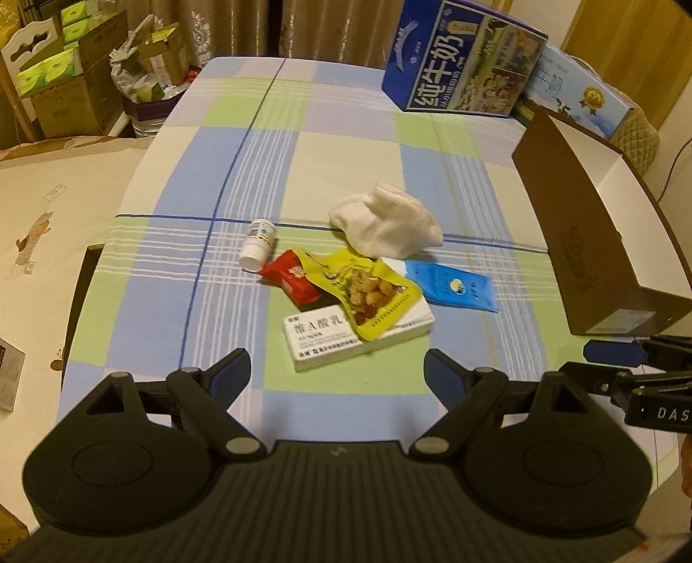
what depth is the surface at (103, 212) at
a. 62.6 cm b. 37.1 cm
a
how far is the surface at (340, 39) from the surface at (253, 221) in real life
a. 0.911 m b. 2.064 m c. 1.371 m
c
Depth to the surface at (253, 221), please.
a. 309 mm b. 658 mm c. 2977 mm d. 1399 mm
a
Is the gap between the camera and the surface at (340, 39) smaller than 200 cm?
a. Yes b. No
a
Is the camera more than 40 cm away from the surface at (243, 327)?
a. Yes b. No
b
